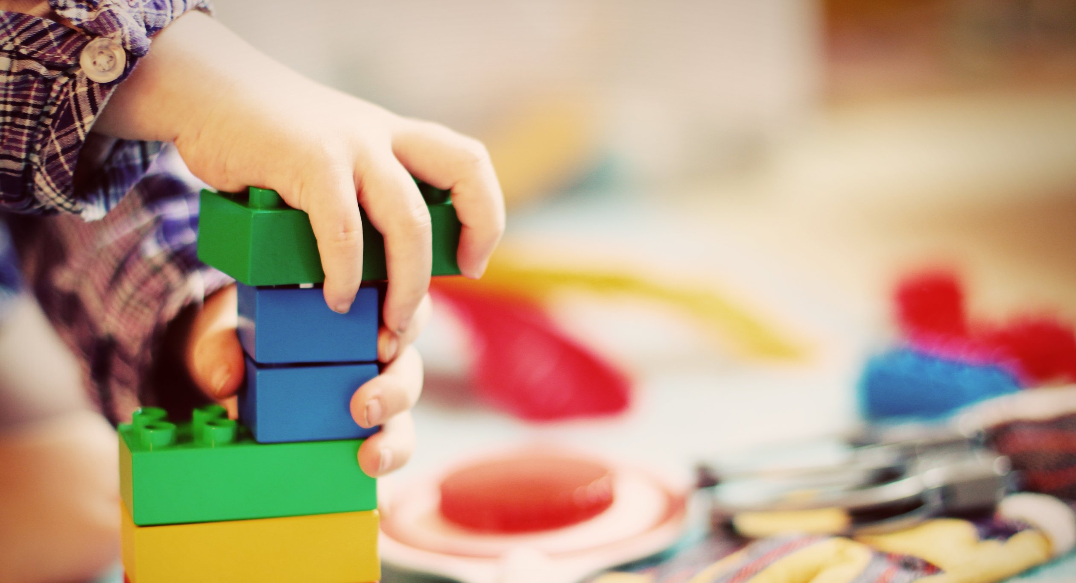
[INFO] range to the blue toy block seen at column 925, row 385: 489 mm
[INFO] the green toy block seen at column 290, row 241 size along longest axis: 61 mm
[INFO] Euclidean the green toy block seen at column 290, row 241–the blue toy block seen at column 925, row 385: 275 mm
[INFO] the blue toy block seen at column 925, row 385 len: 60 mm
